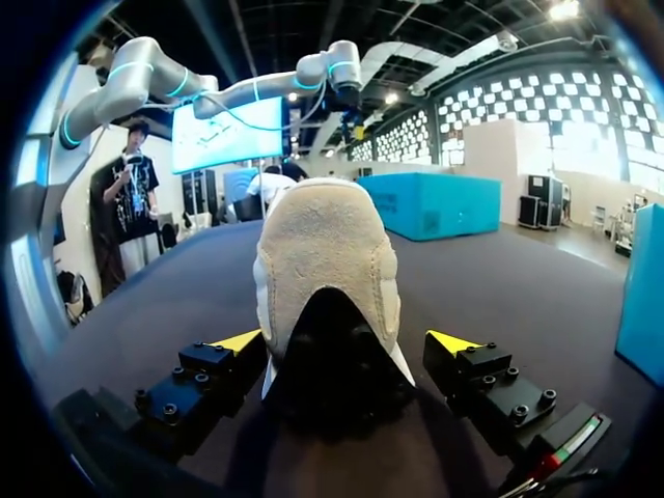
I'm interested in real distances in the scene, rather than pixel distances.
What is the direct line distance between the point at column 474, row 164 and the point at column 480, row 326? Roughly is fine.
roughly 20 ft
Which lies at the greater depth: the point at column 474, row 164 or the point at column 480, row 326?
My answer is the point at column 474, row 164.
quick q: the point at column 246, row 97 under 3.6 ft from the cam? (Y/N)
Y
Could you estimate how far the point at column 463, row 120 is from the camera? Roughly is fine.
I'd estimate 14 ft.
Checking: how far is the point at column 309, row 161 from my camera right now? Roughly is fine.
It's 20 ft away.
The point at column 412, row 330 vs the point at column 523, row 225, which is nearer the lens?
Pretty sure it's the point at column 412, row 330.
